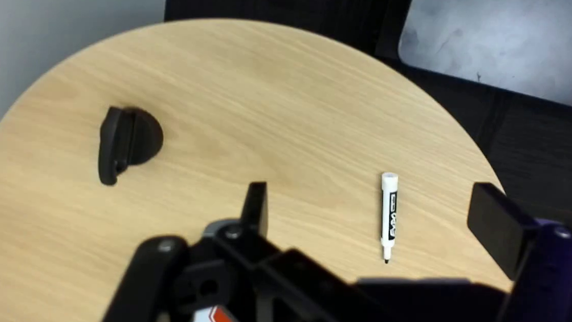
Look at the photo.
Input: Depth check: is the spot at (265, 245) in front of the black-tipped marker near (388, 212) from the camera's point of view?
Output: yes
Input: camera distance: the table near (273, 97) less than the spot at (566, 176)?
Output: yes
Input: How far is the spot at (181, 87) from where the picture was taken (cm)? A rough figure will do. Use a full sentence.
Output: The z-distance from the camera to the spot at (181, 87) is 43 cm.
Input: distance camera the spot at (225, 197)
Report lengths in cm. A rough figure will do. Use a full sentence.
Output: The camera sees the spot at (225, 197) at a depth of 47 cm.
